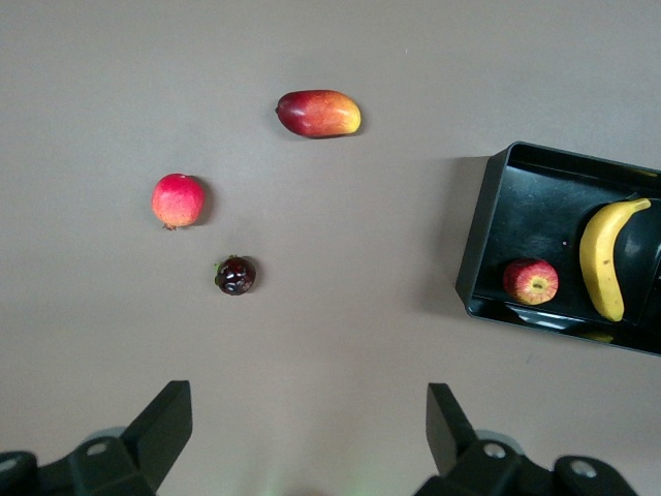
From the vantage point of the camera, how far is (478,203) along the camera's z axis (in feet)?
2.04

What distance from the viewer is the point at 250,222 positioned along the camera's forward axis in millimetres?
647

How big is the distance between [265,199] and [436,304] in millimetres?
324

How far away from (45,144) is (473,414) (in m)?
0.84

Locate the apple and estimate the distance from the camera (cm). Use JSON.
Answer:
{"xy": [531, 281], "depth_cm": 57.7}

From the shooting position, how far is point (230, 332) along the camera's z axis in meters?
0.68

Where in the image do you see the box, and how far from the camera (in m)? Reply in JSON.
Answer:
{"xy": [478, 248], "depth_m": 0.559}

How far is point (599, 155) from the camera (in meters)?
0.61

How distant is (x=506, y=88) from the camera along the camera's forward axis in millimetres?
595

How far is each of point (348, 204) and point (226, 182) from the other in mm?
197

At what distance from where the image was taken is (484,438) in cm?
11.1

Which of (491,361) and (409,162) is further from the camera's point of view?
(491,361)

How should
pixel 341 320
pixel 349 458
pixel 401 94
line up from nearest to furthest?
pixel 401 94 < pixel 341 320 < pixel 349 458

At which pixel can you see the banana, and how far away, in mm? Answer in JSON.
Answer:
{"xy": [604, 258], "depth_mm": 594}

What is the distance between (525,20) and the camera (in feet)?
1.90

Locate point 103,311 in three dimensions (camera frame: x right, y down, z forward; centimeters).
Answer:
(-39.7, 10.2, 68.6)

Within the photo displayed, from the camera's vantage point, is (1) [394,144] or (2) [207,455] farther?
(2) [207,455]

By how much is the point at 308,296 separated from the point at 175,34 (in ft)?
1.49

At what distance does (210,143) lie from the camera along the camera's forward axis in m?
0.63

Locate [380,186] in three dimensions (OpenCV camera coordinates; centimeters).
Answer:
(7.3, -10.3, 62.8)
